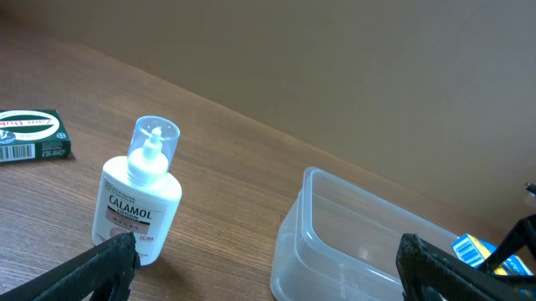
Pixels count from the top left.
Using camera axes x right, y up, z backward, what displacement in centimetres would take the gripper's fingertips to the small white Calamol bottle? -9.1, 0.5, -9.8
